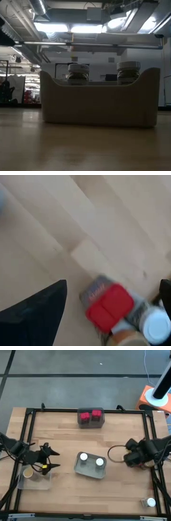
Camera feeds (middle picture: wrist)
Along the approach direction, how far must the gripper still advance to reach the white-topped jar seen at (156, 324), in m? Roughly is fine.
0.08 m.
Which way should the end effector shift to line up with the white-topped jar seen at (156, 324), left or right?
Right.
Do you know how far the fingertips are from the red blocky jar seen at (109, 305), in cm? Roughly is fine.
12 cm.
